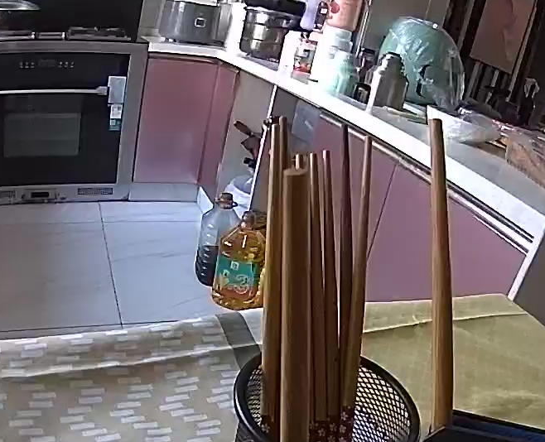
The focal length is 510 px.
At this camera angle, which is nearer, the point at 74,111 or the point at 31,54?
the point at 31,54

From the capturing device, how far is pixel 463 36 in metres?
3.389

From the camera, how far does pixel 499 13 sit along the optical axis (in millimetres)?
3384

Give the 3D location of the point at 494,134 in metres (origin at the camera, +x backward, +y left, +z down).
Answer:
(-1.131, -0.521, -0.227)

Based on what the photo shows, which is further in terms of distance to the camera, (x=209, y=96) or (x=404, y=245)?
(x=209, y=96)

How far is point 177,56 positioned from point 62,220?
0.910m

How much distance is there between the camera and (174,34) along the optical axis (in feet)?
7.872

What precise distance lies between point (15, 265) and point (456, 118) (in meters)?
1.611

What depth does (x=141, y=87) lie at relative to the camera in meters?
2.276

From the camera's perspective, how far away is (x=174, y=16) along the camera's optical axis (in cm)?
239.0

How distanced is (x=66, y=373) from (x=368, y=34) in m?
1.775

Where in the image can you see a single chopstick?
(293, 380)

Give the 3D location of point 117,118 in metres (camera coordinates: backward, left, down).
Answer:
(-2.299, 0.719, -0.503)

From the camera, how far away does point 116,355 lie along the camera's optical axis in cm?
34.7

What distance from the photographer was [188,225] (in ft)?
7.734

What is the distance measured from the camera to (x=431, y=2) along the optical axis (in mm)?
1841

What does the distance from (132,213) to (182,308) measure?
812mm

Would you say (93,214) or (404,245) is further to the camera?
(93,214)
